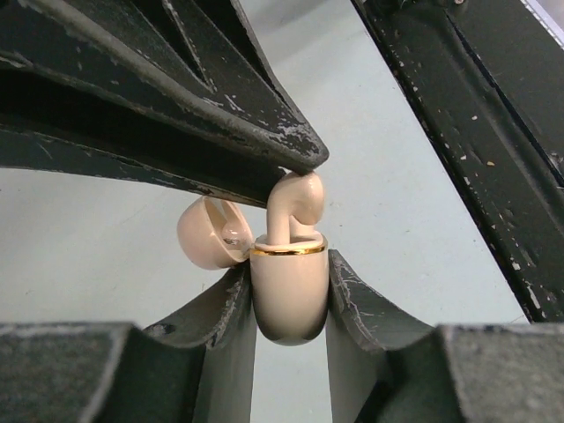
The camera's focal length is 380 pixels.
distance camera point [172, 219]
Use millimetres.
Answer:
405 mm.
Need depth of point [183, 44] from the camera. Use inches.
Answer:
4 in.
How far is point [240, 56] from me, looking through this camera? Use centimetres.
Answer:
10 cm.
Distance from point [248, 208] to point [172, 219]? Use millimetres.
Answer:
90 mm.
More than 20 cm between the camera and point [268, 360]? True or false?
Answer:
True.
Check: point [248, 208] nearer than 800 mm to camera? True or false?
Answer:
True.
